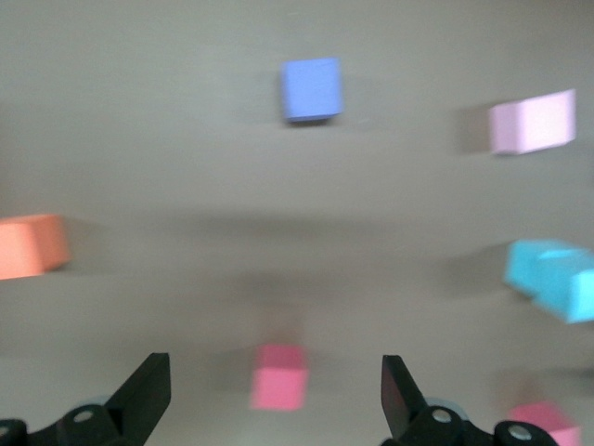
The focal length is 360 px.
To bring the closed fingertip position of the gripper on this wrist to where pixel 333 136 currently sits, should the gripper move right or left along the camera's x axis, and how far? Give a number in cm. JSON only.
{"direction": "right", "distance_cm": 5.4}

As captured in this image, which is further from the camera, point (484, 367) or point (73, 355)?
point (484, 367)

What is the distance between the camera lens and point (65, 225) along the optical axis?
0.460 metres

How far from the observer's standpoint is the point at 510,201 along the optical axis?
0.500 meters

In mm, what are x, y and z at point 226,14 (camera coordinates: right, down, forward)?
(-86, -252, 423)

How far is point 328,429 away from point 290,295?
0.234 m

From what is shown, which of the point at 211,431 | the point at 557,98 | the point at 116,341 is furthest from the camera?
the point at 211,431

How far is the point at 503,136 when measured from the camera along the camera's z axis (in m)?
0.459

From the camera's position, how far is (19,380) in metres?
0.501

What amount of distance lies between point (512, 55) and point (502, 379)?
47.5cm

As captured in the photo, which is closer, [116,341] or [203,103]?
[203,103]

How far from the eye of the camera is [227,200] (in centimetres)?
47.0

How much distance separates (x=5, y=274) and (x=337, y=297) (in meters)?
0.406

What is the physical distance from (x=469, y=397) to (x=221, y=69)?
0.601 meters

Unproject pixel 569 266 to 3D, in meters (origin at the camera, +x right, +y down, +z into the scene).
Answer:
(0.327, 0.048, 0.432)

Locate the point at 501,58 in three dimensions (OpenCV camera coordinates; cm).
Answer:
(25.9, -21.6, 45.7)

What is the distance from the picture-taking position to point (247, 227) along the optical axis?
0.479m

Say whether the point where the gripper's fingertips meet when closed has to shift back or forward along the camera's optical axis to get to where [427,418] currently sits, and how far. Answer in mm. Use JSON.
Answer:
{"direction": "back", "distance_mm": 60}

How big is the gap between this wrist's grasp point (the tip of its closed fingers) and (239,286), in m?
0.340

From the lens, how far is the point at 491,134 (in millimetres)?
477

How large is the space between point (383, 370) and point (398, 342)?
42.1 cm

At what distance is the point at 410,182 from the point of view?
19.02 inches

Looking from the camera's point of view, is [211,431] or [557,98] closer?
[557,98]

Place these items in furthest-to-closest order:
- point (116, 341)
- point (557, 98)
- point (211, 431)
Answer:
point (211, 431), point (116, 341), point (557, 98)

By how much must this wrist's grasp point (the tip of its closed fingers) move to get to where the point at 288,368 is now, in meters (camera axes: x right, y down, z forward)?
(-0.005, 0.122, 0.303)

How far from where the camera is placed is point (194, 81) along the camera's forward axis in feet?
1.429

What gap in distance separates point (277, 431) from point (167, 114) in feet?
1.587
